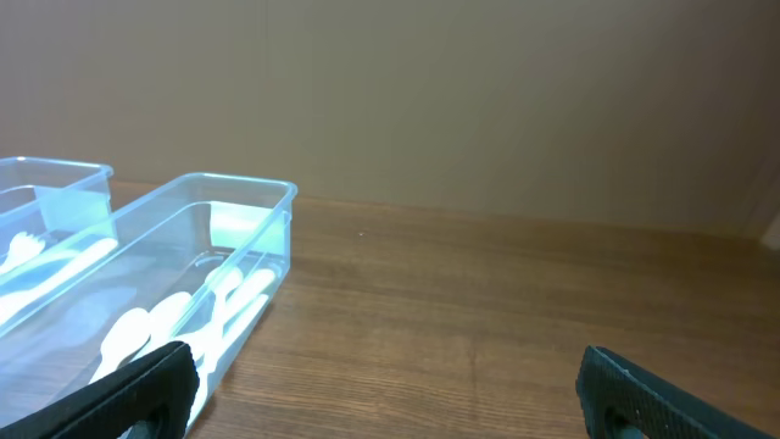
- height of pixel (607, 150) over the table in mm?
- It's 119 mm up.
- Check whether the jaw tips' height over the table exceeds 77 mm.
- yes
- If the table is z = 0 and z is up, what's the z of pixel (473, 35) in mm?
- Its height is 255 mm.
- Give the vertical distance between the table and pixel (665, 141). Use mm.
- Its height is 140 mm.
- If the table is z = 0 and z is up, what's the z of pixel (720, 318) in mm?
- It's 0 mm up.
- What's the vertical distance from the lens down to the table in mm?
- It's 260 mm up.
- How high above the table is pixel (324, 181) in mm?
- It's 27 mm up.
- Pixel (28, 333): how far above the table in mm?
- It's 37 mm up.
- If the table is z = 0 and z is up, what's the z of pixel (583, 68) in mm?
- Its height is 227 mm.
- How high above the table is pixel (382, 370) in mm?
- It's 0 mm up.
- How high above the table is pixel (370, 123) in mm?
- Its height is 126 mm.
